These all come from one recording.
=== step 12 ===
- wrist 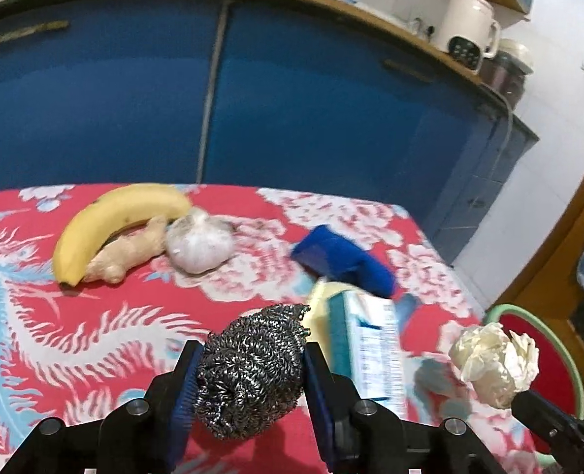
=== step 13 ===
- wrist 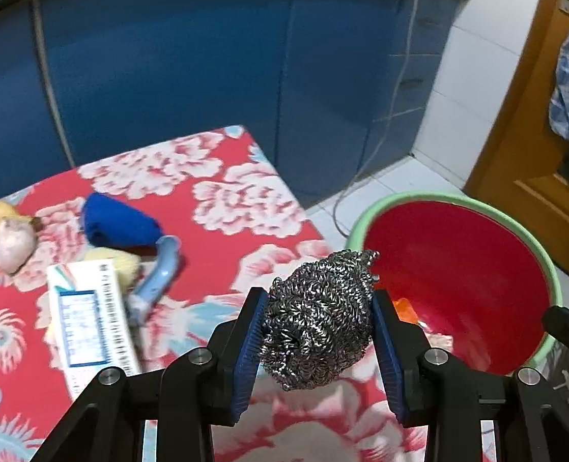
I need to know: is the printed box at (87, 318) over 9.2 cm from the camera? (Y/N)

Y

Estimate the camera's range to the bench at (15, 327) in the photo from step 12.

14.3 cm

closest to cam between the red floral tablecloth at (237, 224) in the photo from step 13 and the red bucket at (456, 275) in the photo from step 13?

the red floral tablecloth

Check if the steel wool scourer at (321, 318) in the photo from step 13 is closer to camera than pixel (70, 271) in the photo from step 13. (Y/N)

Y

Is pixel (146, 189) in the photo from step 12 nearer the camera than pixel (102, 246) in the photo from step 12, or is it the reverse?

pixel (102, 246) in the photo from step 12

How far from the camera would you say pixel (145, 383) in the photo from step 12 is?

15.4 cm

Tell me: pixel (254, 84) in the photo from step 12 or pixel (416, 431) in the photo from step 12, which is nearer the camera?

pixel (416, 431) in the photo from step 12

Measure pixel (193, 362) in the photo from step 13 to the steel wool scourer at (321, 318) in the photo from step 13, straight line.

4.2 cm

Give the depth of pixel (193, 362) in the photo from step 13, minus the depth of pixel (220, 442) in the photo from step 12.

-6.4 cm

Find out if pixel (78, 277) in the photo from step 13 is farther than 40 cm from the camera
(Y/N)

N

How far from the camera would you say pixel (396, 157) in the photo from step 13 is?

124.0 cm

